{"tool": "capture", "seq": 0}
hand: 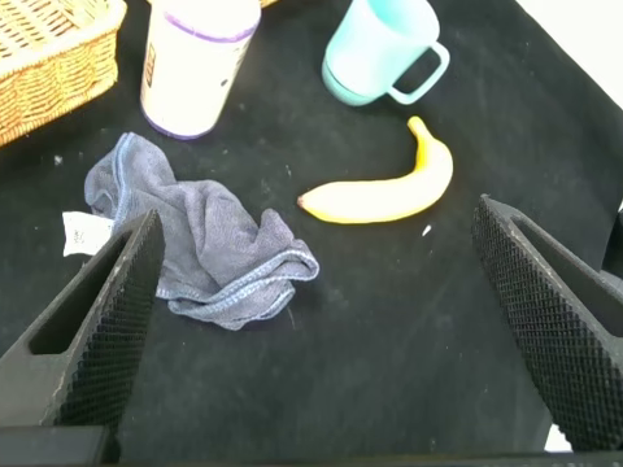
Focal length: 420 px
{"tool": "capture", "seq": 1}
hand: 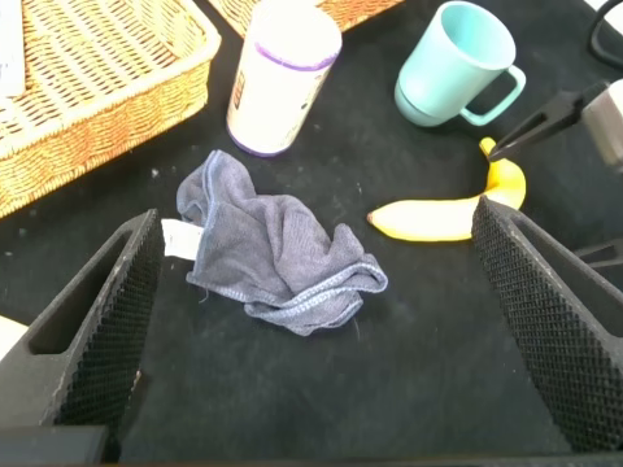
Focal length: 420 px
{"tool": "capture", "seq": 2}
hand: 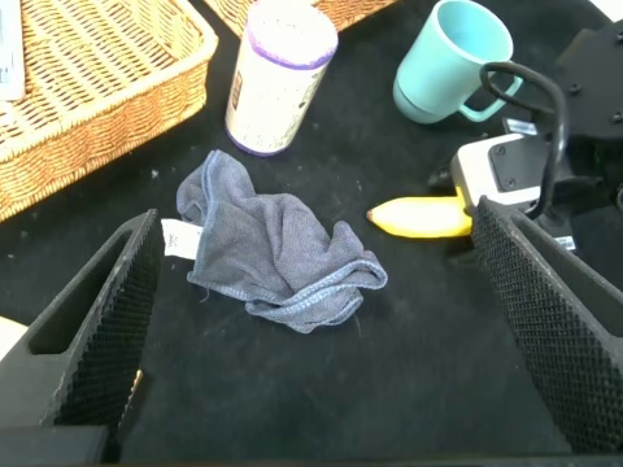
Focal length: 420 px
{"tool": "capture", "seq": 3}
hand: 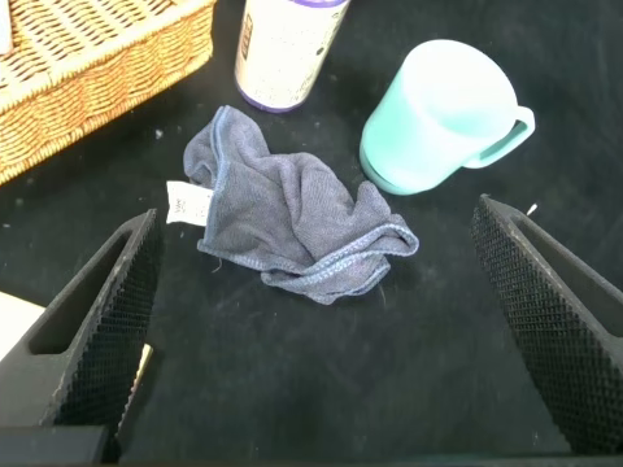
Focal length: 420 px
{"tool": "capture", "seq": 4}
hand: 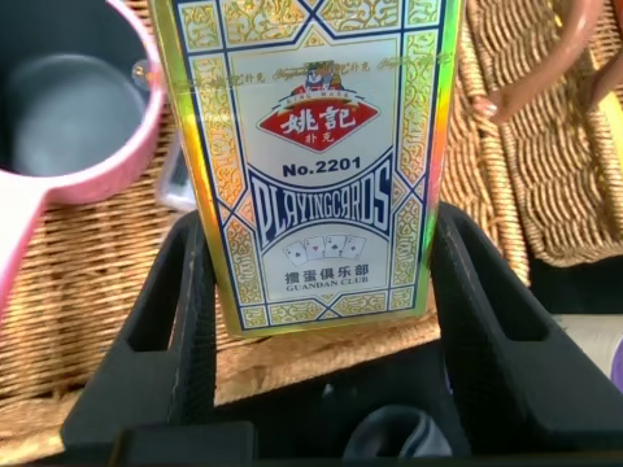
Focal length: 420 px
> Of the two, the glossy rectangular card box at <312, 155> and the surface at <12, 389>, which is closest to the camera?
The glossy rectangular card box at <312, 155> is closer to the camera.
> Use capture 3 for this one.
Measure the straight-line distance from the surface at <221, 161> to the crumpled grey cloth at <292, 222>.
Roughly 5.7 centimetres in a straight line.
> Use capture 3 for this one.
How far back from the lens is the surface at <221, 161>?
Roughly 25.2 centimetres.
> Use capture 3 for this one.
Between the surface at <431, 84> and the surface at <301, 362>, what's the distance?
My estimate is 20.3 centimetres.
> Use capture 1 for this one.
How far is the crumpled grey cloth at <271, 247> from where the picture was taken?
Depth: 28.5 centimetres.
